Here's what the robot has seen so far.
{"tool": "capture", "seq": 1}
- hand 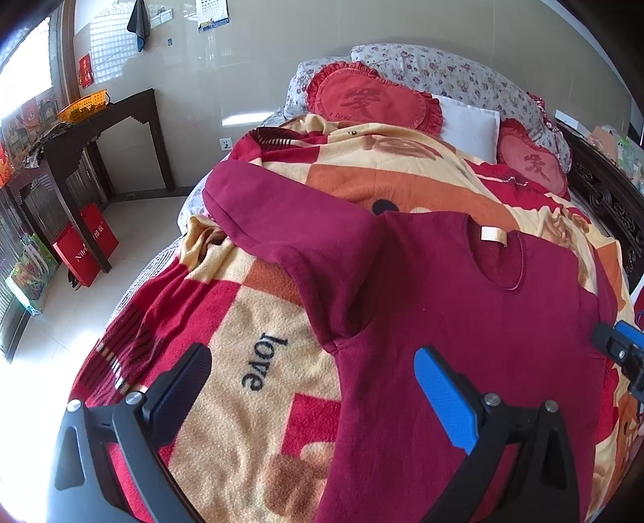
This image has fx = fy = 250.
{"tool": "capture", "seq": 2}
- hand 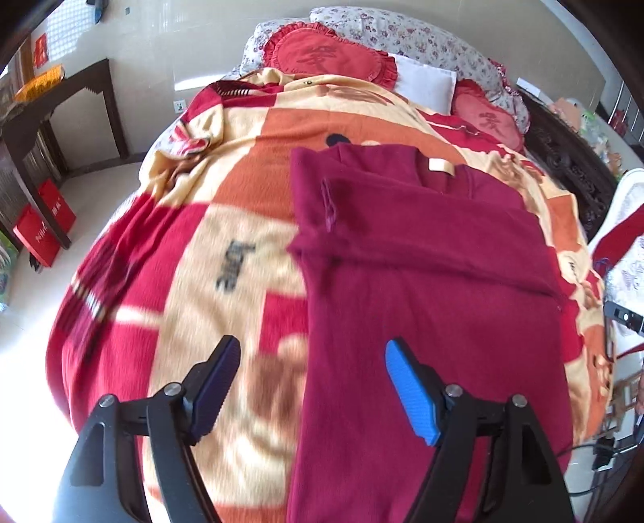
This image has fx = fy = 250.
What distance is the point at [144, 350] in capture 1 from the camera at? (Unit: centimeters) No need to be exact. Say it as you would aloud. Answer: nineteen centimetres
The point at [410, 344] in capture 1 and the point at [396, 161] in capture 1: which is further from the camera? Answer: the point at [396, 161] in capture 1
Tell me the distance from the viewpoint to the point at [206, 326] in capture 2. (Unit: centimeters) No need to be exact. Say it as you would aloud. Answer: eighteen centimetres
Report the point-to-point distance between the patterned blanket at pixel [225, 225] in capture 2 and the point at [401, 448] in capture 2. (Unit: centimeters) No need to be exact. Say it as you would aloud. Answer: twenty-five centimetres
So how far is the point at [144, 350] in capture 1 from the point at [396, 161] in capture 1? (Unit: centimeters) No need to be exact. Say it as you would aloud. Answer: forty-two centimetres
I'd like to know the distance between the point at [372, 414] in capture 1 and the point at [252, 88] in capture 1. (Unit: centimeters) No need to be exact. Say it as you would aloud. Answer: one hundred forty-one centimetres
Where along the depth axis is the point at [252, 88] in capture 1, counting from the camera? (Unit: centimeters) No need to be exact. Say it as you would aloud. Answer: ninety-nine centimetres
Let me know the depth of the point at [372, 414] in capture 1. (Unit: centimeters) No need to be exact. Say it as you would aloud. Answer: sixteen centimetres
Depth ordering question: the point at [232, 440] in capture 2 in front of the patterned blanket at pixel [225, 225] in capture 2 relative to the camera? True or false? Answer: true
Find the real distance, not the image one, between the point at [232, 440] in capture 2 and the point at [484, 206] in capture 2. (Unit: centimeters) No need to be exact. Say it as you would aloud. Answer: thirty-nine centimetres
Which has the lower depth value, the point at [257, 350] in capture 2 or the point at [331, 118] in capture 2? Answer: the point at [257, 350] in capture 2
